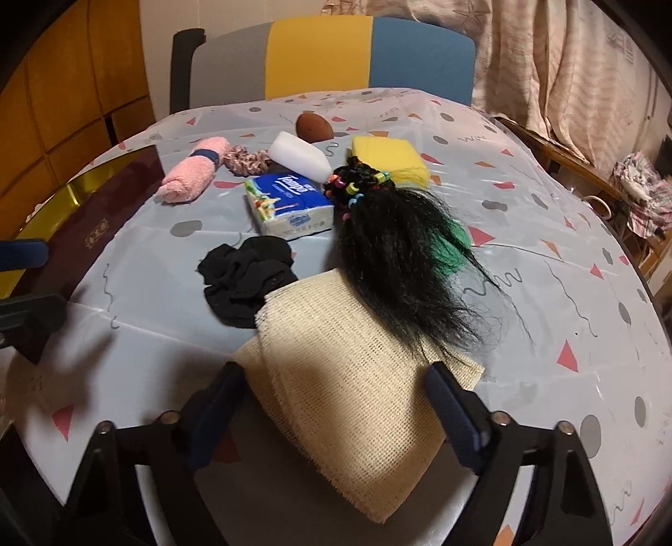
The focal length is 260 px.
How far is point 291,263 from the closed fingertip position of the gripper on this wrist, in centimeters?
6.8

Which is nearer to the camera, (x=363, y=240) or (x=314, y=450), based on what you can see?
(x=314, y=450)

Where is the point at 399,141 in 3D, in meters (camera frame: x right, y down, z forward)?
(0.079, -0.181, 0.263)

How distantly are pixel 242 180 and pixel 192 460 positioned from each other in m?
0.262

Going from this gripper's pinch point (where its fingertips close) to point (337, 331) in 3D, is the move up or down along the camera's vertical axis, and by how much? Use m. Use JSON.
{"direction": "up", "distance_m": 0.019}

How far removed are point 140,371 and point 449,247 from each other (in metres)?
0.176

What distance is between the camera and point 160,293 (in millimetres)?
147

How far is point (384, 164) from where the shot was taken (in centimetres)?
22.1

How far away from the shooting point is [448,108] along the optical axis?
1.361ft

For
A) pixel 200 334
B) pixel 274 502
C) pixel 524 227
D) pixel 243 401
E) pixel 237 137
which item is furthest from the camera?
pixel 237 137

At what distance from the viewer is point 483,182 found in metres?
0.270

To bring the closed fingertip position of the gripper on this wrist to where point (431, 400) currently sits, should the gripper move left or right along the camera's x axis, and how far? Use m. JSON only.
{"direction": "right", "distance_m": 0.039}

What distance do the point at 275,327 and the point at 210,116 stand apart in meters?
0.639

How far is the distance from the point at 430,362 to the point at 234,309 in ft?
0.334

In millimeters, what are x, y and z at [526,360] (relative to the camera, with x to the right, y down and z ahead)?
(119, 42, 124)

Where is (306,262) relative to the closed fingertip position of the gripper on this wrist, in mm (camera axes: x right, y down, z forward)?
(-19, -57, 44)

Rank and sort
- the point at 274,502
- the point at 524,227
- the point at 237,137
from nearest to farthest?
1. the point at 274,502
2. the point at 524,227
3. the point at 237,137

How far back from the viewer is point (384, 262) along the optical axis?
11.7 cm

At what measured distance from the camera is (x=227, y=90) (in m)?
0.724

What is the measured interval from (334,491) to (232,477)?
45 mm

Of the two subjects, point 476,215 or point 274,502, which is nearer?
point 274,502

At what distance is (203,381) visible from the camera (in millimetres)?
114

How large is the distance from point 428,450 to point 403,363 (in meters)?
0.041

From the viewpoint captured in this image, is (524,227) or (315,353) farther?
(524,227)

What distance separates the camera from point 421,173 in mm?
216

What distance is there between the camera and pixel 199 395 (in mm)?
80

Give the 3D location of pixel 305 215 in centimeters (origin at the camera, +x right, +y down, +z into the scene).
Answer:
(-1.9, -5.4, 17.4)
